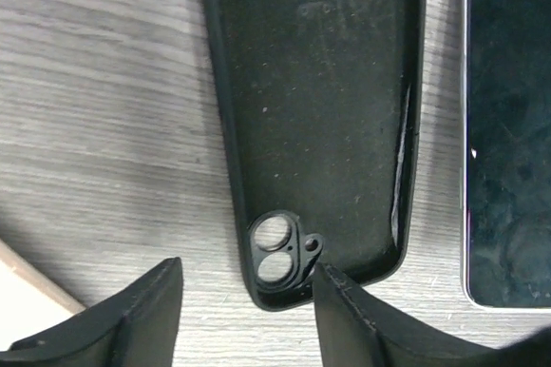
- Please estimate how far the black phone case near (316, 51) lies ahead of the gripper tips along its pointing axis. A rough figure will do. Don't use digits.
- six centimetres
- Do I correct left or right to get aligned with the black phone case near (316, 51)?
- right
